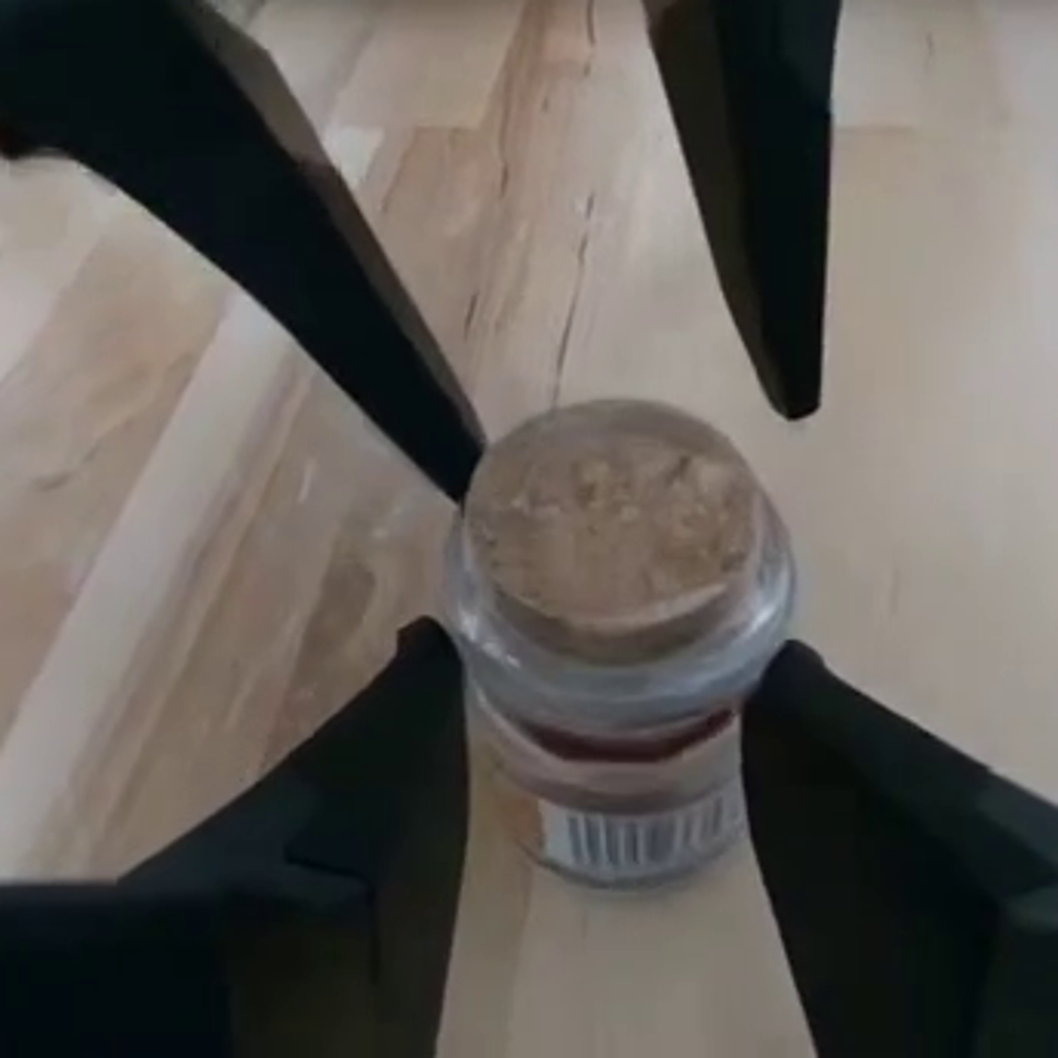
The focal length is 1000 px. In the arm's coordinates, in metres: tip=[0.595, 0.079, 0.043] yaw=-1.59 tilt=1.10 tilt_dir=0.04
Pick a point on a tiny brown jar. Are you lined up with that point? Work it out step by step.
Tiny brown jar: at (625, 635)
Going straight down, the gripper lands at: (612, 682)
Gap right in the picture ≈ 0.001 m
Gap up in the picture ≈ -0.006 m (measured in the arm's xy plane; from this camera angle, the point appears above the landing spot)
Picture right, in the arm's axes = (cos(yaw), sin(yaw)) = (cos(-1.59), sin(-1.59)) = (-0.019, -1.000)
Picture up, in the arm's axes = (-sin(yaw), cos(yaw)) = (1.000, -0.019)
Move = gap right · picture right + gap up · picture up = 0.001 · (-0.019, -1.000) + (-0.006) · (1.000, -0.019) = (-0.006, -0.001) m
New position = tip + move = (0.595, 0.079) + (-0.006, -0.001) = (0.589, 0.078) m
Length of the move = √((-0.006)² + (-0.001)²) = 0.006 m
Lined up (within 0.02 m)? 0.006 < 0.02, so yes
